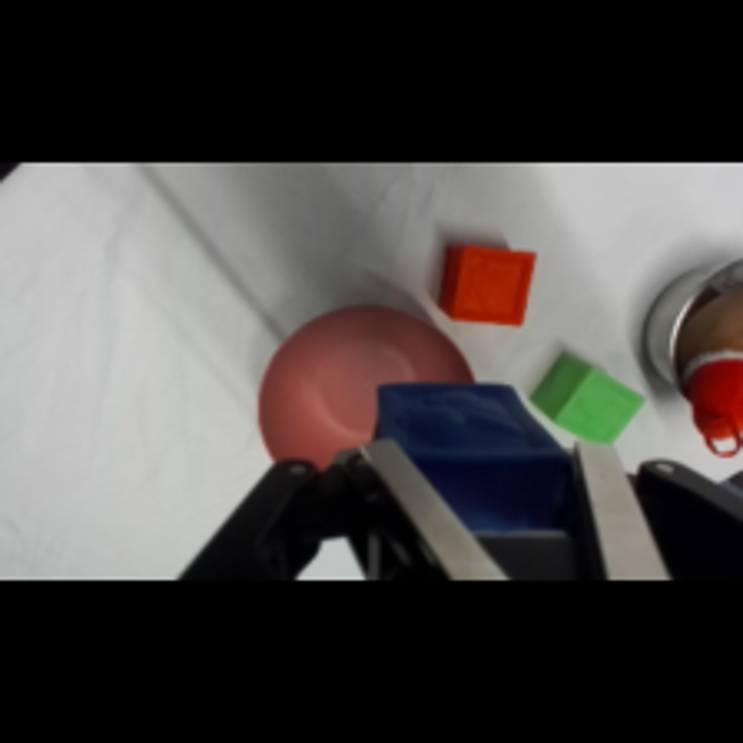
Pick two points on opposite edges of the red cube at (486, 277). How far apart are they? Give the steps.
True size ≈ 5.2 cm
Endpoints: (482, 319), (490, 247)
Size in the image = √((490 - 482)² + (319 - 247)²) = 72 px
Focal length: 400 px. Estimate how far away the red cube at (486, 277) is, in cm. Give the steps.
Distance from the camera = focal length × true size / size in the image = 400 × 5.2 / 72 = 28.9 cm
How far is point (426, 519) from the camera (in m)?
0.083
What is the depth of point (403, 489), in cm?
9.2
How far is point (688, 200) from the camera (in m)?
0.332
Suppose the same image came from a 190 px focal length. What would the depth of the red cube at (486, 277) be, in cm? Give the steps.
Distance from the camera = focal length × true size / size in the image = 190 × 5.2 / 72 = 13.7 cm
